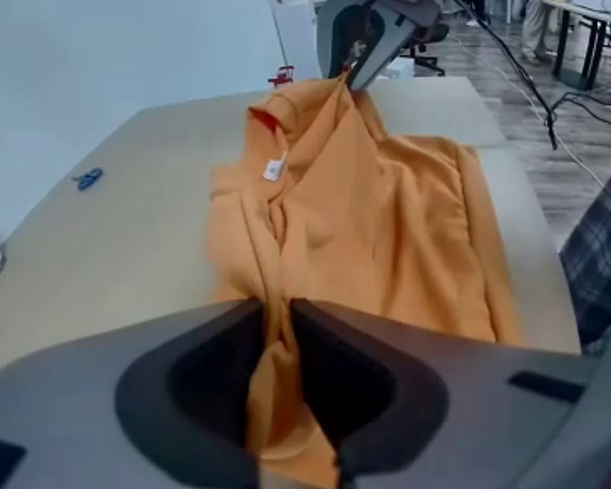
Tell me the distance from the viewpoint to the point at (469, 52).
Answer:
It's 85.7 in away.
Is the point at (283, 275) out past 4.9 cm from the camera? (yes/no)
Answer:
Yes
